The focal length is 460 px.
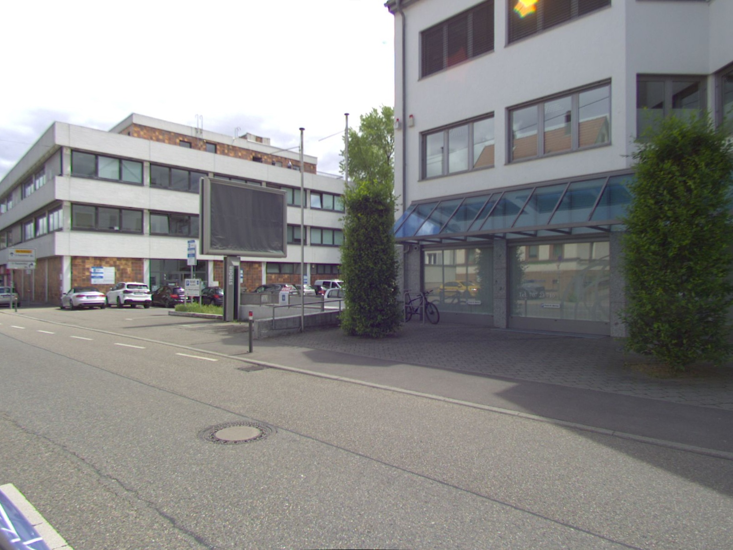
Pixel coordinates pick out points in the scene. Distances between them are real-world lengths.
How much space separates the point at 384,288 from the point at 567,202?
16.6 feet

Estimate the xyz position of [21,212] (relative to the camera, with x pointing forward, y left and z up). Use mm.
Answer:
(39353, 30068, 5320)

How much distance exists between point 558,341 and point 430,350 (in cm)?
298

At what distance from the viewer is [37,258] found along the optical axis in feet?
95.1

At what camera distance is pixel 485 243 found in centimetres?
1331

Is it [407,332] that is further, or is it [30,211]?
[30,211]

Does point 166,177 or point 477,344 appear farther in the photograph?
point 166,177

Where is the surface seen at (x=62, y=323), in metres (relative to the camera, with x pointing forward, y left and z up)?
(19.15, 12.87, -1.99)

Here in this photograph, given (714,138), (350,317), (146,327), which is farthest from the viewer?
(146,327)

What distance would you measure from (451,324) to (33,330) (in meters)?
14.8

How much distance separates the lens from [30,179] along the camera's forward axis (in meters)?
40.0

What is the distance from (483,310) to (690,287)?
6946 millimetres

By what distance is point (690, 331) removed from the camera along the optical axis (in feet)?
23.1

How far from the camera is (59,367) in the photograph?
8.53 m

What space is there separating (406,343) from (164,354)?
5448 mm

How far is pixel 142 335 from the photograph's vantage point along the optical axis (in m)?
13.9

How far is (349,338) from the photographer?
1135cm

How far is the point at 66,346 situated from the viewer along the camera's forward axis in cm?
1153

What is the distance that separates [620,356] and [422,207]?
7991 mm

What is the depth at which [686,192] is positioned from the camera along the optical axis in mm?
6929

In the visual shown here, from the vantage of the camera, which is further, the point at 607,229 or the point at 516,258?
the point at 516,258

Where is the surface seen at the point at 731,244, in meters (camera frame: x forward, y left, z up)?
(6.40, -5.04, 0.41)

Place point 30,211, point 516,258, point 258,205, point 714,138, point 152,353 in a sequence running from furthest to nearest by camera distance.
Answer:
point 30,211 > point 258,205 > point 516,258 > point 152,353 > point 714,138
